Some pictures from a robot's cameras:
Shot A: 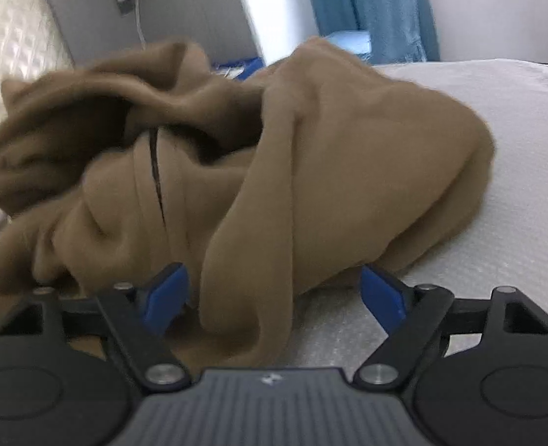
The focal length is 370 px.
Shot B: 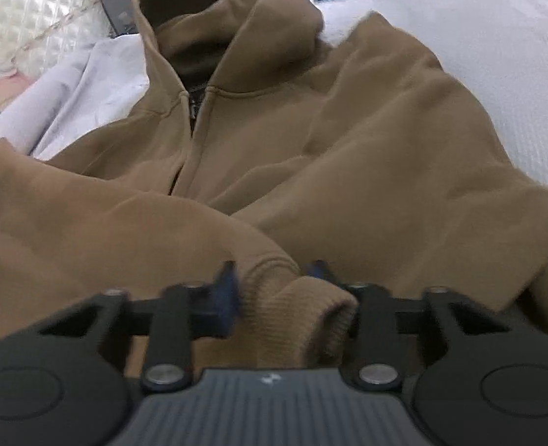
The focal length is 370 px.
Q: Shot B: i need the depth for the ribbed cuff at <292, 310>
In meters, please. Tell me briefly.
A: 0.108m from the camera.
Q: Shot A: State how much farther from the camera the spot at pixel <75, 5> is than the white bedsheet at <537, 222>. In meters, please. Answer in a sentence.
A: My estimate is 0.764m.
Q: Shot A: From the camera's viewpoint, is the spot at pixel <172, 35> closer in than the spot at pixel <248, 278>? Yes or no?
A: No
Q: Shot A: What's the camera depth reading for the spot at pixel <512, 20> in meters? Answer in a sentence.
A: I'd say 1.322m.
